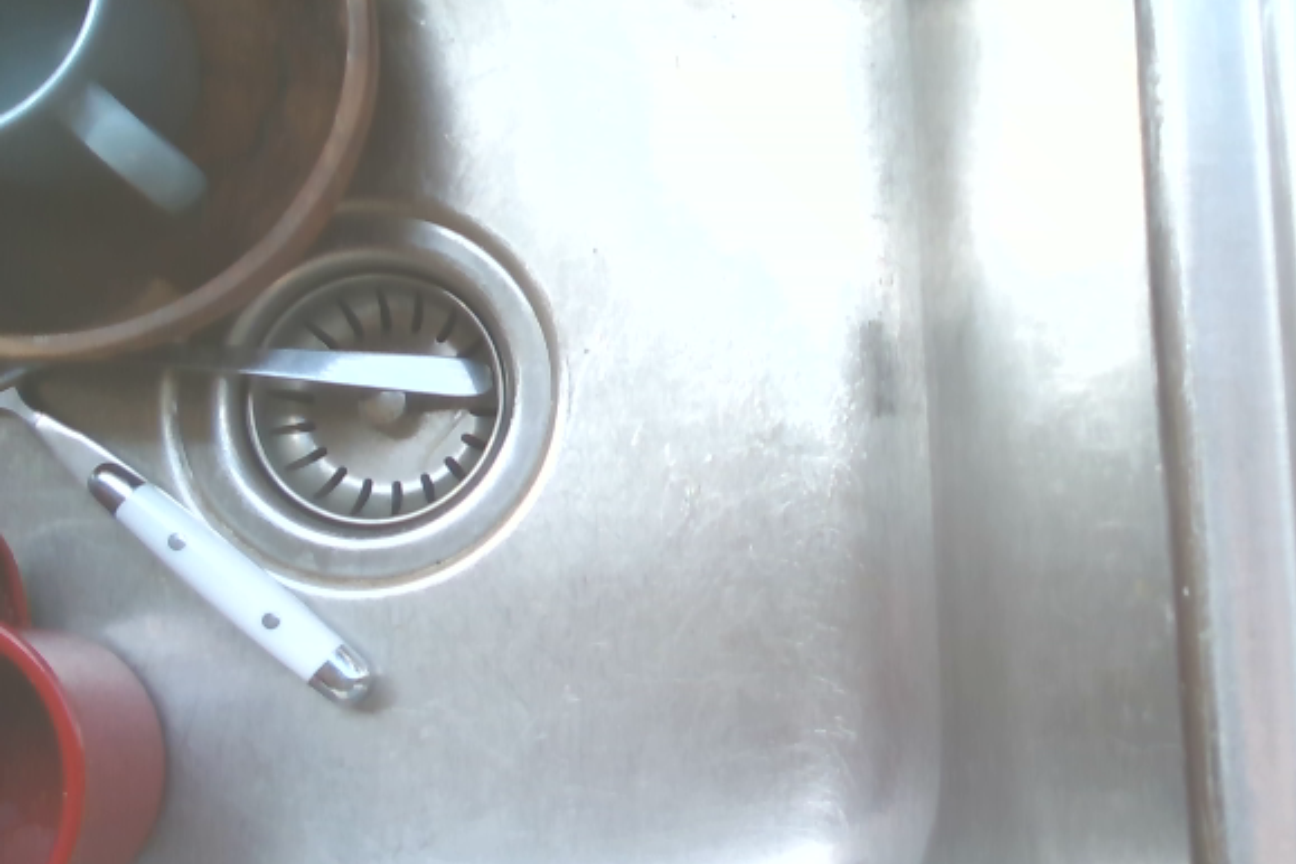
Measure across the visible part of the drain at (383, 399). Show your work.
Actual size ≈ 7.3 cm
Edge pixels: (247, 399), (502, 399)
Apparent size = 502 - 247 = 255 px
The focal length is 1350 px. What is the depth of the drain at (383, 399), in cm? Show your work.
Depth = focal length * actual size / apparent size = 1350 * 7.3 / 255 = 38.6 cm
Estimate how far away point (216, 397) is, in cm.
38.4
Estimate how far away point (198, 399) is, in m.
0.38
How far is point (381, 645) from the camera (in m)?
0.37
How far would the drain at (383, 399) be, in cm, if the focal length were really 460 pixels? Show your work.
Depth = focal length * actual size / apparent size = 460 * 7.3 / 255 = 13.2 cm
